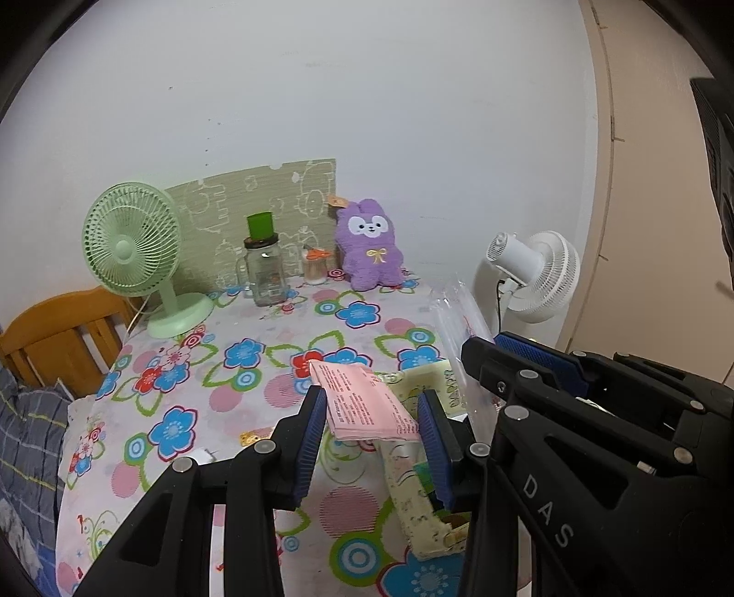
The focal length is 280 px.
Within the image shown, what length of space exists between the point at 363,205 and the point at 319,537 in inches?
25.08

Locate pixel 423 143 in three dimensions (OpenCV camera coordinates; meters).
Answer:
(0.138, -0.457, 0.613)

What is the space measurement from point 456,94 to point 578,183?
65.7 cm

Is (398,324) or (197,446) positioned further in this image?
(398,324)

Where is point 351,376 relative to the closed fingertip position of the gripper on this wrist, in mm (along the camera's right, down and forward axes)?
(-10, -6, 16)

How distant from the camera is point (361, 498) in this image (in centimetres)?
23.7

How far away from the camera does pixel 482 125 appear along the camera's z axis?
0.618m

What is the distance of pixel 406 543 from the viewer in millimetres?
195

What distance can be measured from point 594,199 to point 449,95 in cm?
75.4

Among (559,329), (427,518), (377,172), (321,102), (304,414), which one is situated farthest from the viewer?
(559,329)

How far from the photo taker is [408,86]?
1.696ft

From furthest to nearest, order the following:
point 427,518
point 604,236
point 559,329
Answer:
point 559,329 > point 604,236 > point 427,518

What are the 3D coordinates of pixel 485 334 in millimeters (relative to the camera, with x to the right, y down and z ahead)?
(60, 7, 139)

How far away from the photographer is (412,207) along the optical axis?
0.699 metres

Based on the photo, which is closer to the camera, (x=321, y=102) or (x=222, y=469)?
(x=222, y=469)

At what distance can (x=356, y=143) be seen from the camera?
57.2 cm

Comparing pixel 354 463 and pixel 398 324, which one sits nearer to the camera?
pixel 354 463

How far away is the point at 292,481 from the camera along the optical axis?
6.8 cm

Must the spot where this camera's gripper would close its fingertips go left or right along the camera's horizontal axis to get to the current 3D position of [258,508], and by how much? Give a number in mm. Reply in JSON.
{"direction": "left", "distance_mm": 26}

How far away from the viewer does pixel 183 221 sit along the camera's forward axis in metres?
0.531

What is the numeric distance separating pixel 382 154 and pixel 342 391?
0.648 m

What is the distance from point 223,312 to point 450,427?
573 mm

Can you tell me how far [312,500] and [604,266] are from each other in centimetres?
125.3

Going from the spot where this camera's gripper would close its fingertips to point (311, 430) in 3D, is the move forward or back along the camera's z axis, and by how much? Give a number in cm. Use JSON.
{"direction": "back", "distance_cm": 4.0}

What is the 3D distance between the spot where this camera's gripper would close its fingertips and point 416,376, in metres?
0.129

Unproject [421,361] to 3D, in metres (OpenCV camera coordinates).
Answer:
(0.076, 0.058, 0.410)

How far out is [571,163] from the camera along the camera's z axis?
748mm
